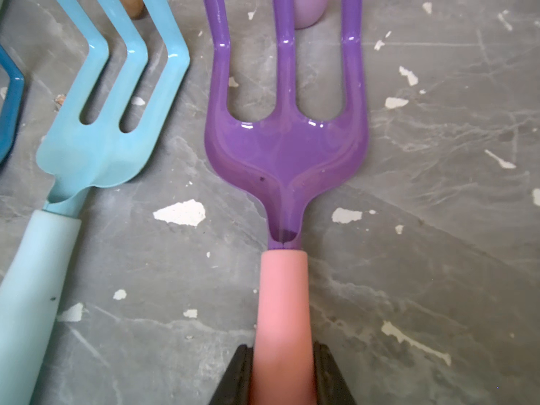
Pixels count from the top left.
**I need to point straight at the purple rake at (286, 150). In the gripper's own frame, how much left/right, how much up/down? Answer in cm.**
Right: 0.4 centimeters and up: 6.5 centimeters.

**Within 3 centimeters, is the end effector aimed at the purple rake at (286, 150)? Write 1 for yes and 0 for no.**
0

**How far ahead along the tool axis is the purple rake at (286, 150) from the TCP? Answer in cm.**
Approximately 4.4 centimeters.

